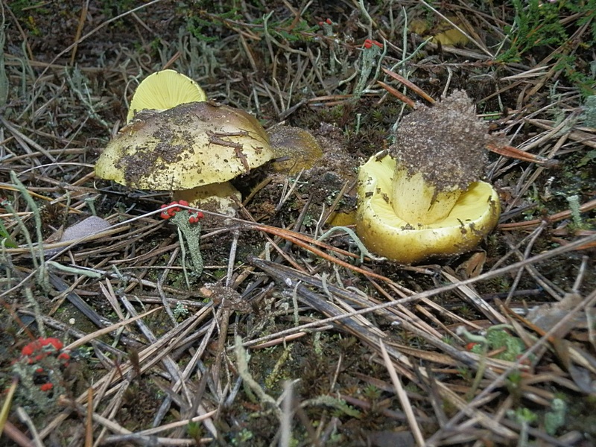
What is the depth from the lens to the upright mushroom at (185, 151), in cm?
27.9
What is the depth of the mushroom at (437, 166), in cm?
25.7
